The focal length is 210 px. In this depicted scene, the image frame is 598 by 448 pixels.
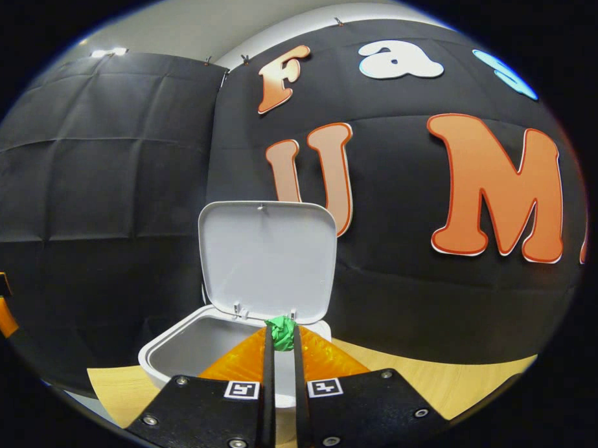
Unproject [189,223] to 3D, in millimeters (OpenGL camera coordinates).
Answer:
(-403, 7, -690)

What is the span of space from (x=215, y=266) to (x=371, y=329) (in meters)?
0.443

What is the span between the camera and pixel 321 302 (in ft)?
0.906

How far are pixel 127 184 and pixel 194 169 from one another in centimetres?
27.2

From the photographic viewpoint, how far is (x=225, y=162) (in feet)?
2.305

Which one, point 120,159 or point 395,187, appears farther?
point 120,159

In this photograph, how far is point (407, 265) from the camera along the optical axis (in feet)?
1.271

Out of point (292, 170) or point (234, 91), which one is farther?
point (234, 91)

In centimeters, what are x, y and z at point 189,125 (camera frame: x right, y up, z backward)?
(-42.0, 45.5, -65.7)

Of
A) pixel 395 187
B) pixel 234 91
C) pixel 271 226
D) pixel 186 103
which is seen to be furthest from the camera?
pixel 234 91

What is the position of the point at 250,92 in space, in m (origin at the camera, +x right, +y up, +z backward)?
(-0.167, 0.587, -0.639)

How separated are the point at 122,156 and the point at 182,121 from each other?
292 mm

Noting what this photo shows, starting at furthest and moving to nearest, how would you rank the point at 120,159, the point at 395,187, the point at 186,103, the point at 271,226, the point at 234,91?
the point at 234,91 > the point at 186,103 > the point at 120,159 > the point at 395,187 > the point at 271,226

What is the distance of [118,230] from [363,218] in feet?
2.314

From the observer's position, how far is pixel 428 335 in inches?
13.99

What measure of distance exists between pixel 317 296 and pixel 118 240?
628 mm

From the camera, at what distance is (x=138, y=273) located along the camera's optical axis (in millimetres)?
520

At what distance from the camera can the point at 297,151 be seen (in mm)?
526

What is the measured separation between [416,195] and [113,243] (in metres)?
0.827

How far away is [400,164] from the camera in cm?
37.3

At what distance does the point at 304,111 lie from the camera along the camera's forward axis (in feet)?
1.658

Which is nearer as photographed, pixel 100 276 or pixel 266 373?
pixel 266 373

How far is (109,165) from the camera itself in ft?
1.394
